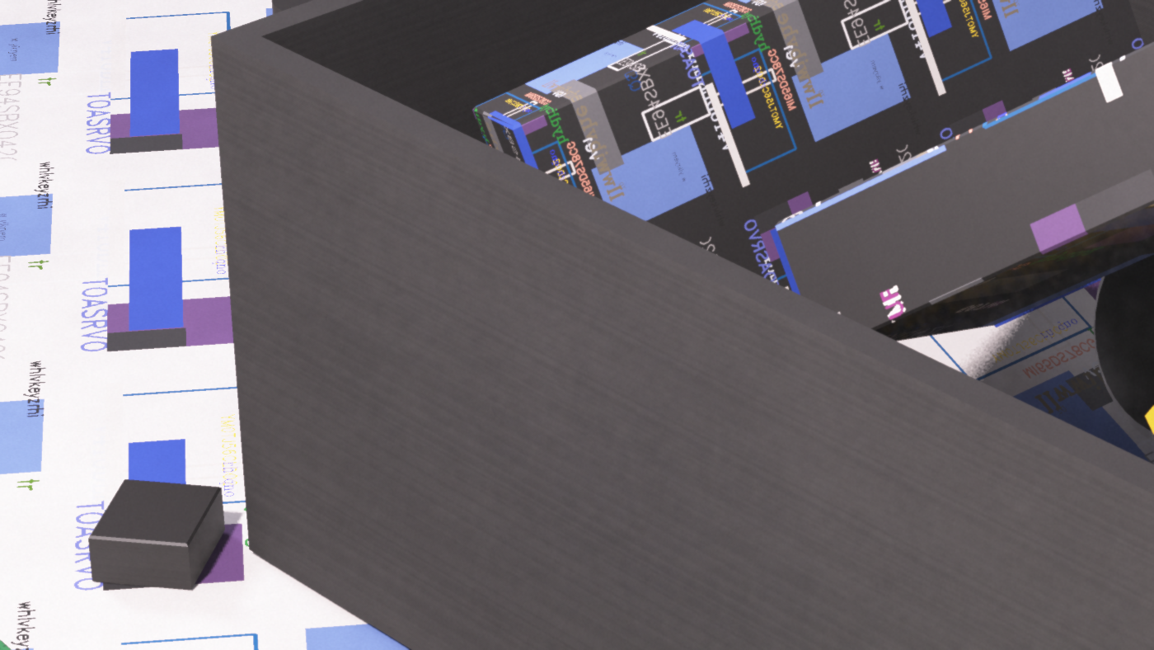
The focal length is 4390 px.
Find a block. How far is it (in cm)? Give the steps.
Position in the image: (157, 534)
Opposite edges: (94, 529), (219, 539)
Apparent span = √((219 - 94)² + (539 - 529)²) = 125 px
Physical span ≈ 4.0 cm
Depth = focal length × physical span / apparent span = 4390 × 4.0 / 125 = 140.5 cm
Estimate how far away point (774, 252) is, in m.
1.216
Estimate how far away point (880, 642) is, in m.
1.104
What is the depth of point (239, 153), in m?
1.264
